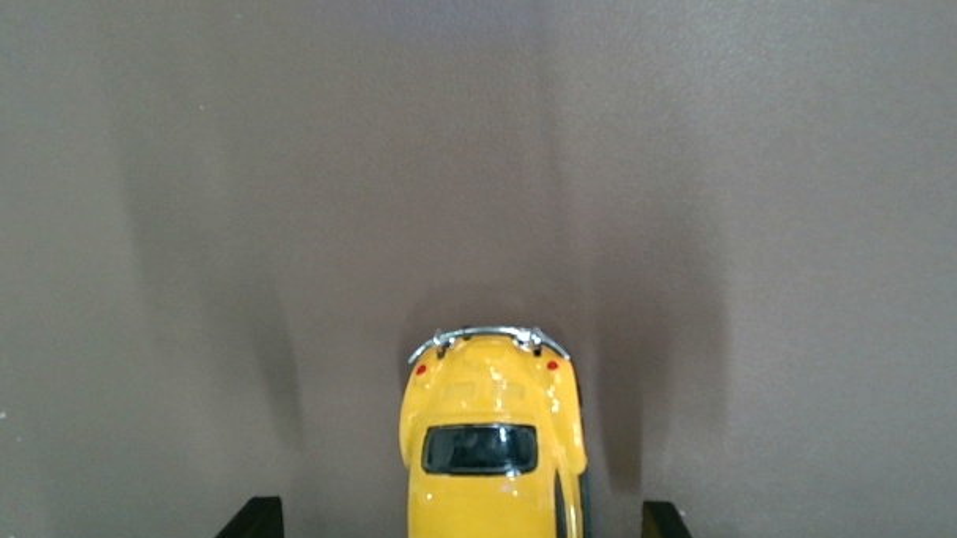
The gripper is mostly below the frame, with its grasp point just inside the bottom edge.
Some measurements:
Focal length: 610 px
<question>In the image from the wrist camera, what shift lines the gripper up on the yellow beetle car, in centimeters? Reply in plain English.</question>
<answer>Translate 0.7 cm to the right and 3.0 cm up.</answer>
